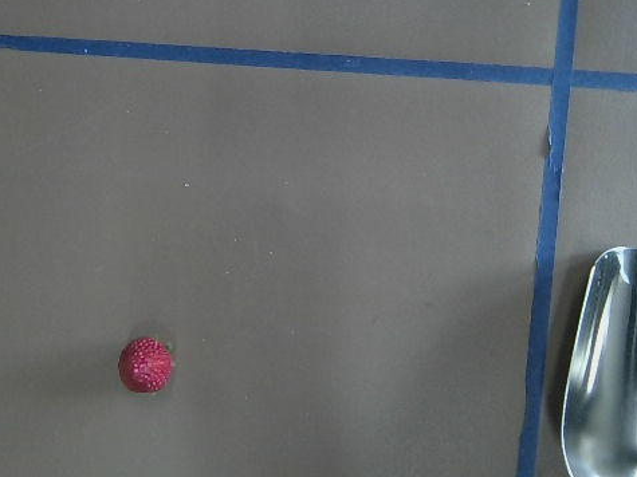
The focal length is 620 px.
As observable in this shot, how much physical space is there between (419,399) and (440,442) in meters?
0.03

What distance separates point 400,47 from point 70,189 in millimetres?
220

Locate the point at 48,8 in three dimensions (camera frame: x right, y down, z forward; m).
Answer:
(-0.171, -0.146, 0.377)

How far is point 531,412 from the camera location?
14.41 inches

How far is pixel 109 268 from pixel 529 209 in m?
0.25

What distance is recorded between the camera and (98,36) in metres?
0.38

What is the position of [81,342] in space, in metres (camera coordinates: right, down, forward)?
(-0.147, 0.065, 0.380)

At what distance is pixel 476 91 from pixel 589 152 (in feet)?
0.23

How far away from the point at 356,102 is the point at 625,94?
152 mm

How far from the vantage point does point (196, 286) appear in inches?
14.79

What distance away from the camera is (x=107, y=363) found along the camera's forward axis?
1.245 ft

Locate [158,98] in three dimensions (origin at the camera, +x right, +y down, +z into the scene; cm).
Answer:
(-9.9, -8.7, 37.4)

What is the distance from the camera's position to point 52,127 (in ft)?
1.24

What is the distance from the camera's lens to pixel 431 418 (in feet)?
1.21

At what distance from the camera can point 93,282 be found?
379 millimetres

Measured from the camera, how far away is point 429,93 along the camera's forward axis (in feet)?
1.20

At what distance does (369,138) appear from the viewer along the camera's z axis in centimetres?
36.8

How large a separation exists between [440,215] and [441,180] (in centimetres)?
2.0
